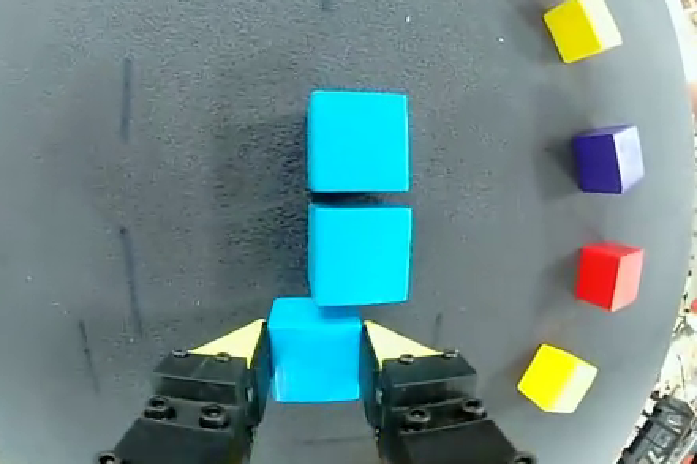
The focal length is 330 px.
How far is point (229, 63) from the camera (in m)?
0.120
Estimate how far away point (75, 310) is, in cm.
11.9
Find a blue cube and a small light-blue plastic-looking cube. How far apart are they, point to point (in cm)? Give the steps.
Blue cube: pixel (359, 243), depth ≈ 9.8 cm
Small light-blue plastic-looking cube: pixel (359, 153), depth ≈ 9.6 cm
Difference in the image plane ≈ 2.7 cm
Depth difference = 9.8 - 9.6 = 0.2 cm
Straight-line distance = √(difference in the image plane² + depth difference²) = √(2.7² + 0.2²) = 2.7 cm
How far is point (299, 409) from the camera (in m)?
0.130
